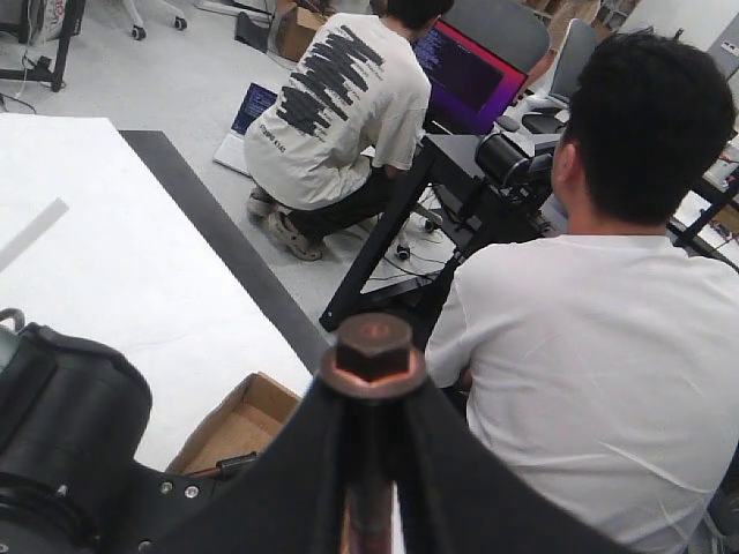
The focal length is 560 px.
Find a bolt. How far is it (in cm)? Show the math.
Pixel: (375, 343)
Edges: (337, 347), (411, 347)
Size in pixels = 411 - 337 = 74 px
Real size ≈ 1.3 cm
Distance = focal length · real size / size in pixels = 560 · 1.3 / 74 = 9.8 cm
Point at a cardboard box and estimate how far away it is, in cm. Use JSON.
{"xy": [252, 414], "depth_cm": 58.1}
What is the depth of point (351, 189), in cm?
180.7
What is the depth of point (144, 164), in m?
0.82
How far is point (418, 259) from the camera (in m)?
2.37
